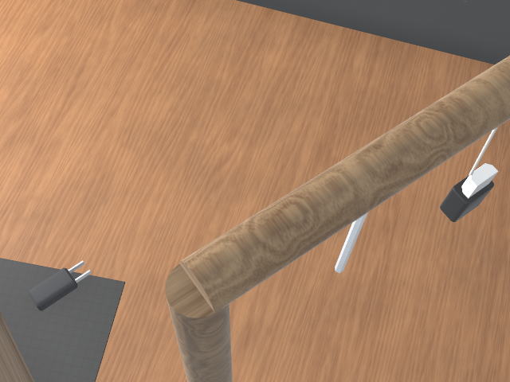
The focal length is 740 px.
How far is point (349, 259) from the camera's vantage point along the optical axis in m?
0.76

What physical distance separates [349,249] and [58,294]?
17.13 inches

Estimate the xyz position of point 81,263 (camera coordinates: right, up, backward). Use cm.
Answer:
(-17.3, -7.2, -73.6)

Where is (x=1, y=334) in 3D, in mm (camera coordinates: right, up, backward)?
(-219, -124, -633)

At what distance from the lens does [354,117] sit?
2.769 ft

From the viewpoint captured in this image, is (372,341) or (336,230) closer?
(336,230)

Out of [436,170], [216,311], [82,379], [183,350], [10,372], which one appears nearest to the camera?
[216,311]

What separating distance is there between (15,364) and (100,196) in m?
0.22

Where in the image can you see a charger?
(56, 286)

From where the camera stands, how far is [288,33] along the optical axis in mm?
903

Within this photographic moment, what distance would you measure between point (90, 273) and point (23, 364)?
4.25 inches

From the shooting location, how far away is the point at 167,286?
27.7 centimetres

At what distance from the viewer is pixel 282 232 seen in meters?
0.28

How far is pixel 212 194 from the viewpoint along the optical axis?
792 mm

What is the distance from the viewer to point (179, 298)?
0.901 feet

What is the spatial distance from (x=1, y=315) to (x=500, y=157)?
55.5cm

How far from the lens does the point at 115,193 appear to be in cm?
79.1

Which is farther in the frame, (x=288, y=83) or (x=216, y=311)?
(x=288, y=83)
